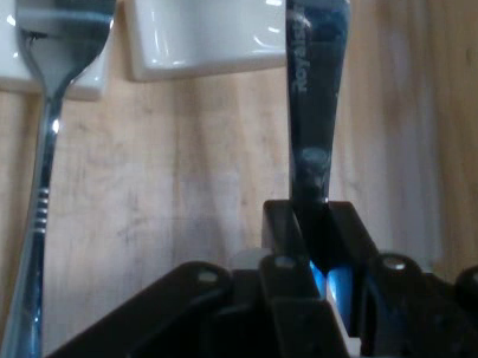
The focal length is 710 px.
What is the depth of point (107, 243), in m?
0.253
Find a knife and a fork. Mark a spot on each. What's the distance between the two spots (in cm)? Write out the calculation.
Knife: pixel (317, 43), depth ~ 16.7 cm
Fork: pixel (64, 19), depth ~ 24.0 cm
Offset in the image plane ~ 7.3 cm
Depth offset = 24.0 - 16.7 = 7.3 cm
Straight-line distance = sqrt(offset in the image plane**2 + depth offset**2) = sqrt(7.3**2 + 7.3**2) = 10.3 cm
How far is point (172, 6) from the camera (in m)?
0.255
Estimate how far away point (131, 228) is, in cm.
25.5
